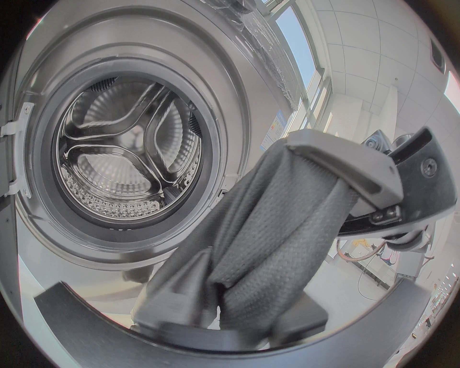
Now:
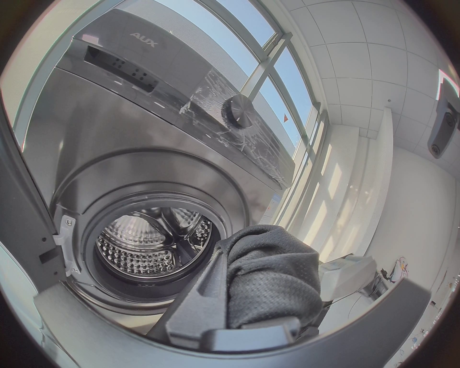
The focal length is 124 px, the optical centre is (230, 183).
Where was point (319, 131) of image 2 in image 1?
[321, 98]
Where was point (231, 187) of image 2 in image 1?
[227, 73]
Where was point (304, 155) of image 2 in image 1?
[303, 119]
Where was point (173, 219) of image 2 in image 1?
[159, 159]
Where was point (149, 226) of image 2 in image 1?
[131, 168]
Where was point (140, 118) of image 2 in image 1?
out of view
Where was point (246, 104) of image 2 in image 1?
out of view
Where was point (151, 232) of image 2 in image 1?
[134, 175]
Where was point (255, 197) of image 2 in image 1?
[257, 99]
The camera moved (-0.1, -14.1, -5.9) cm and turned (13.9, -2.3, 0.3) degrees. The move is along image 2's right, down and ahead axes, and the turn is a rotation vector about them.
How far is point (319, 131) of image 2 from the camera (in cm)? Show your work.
In image 1: (321, 98)
Lens distortion: too large to triangulate
Estimated depth ≈ 205.3 cm
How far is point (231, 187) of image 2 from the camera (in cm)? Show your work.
In image 1: (227, 73)
Lens distortion: too large to triangulate
Estimated depth ≈ 25.5 cm
